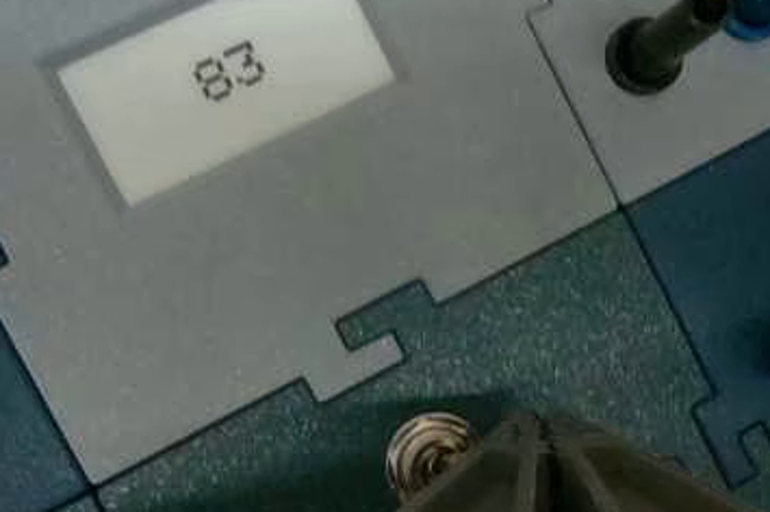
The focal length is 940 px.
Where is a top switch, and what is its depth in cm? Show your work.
Pixel: (428, 450)
Edge pixels: (388, 476), (461, 414)
Size in pixels = sqrt((461 - 388)^2 + (476 - 414)^2) = 96 px
Real size ≈ 1.6 cm
Distance = focal length * real size / size in pixels = 940 * 1.6 / 96 = 15.7 cm
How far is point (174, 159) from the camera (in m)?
0.15
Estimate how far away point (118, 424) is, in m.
0.15
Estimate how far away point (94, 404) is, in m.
0.15
